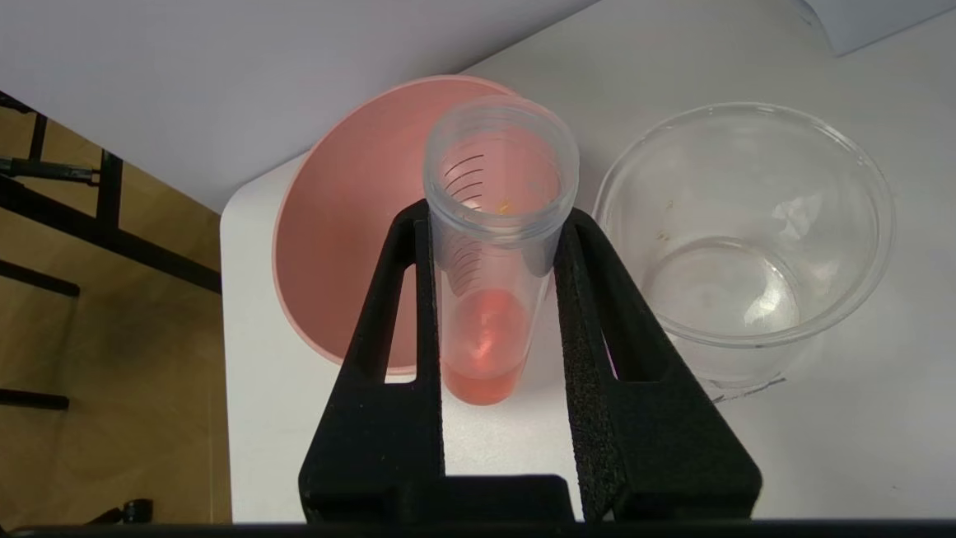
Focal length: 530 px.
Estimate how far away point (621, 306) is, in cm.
9.4
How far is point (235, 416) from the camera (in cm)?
33.0
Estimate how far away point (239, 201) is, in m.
0.403
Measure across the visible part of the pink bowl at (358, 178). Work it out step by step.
Physical span: about 14.0 cm
Opposite edges: (287, 315), (442, 75)
Span in the image = sqrt((442 - 287)^2 + (315 - 75)^2) = 286 px
